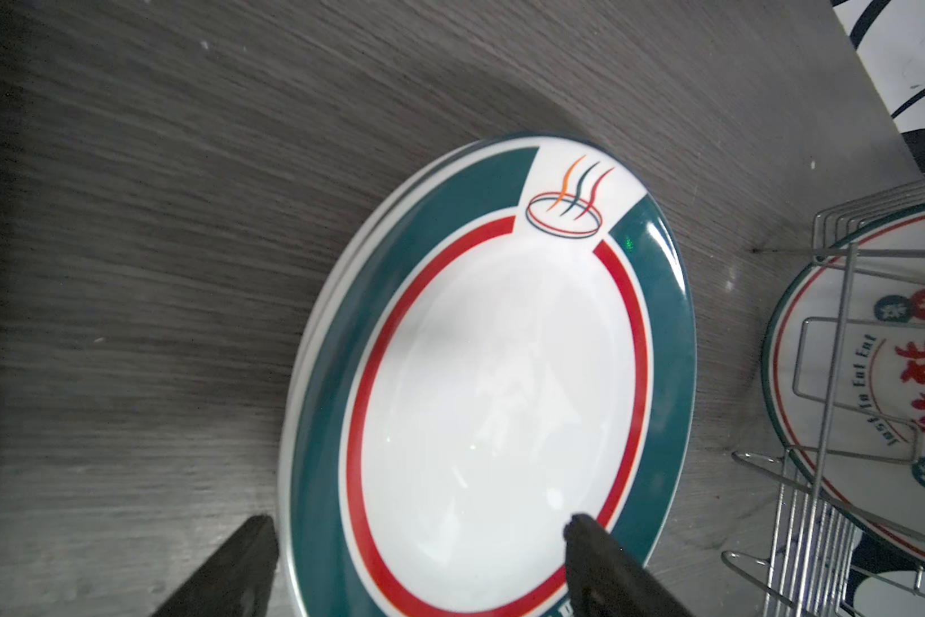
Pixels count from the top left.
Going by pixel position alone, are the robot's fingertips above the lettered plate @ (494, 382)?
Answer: no
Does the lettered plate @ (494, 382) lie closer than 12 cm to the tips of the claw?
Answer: yes
